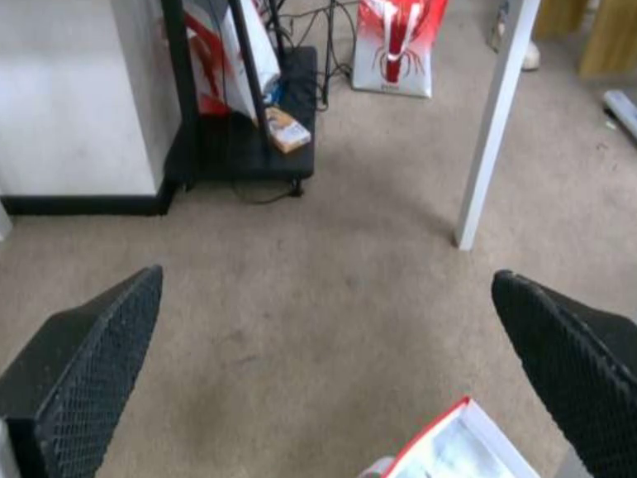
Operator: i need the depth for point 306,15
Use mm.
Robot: 1982 mm.
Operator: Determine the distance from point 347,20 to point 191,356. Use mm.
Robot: 1556 mm.
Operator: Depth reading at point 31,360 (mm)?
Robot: 73 mm.
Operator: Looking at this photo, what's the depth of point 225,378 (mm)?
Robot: 785 mm.
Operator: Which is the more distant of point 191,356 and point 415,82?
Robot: Point 415,82.
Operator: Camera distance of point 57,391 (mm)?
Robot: 67 mm.
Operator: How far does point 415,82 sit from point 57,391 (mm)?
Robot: 1563 mm.
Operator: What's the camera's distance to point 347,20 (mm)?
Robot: 1965 mm.
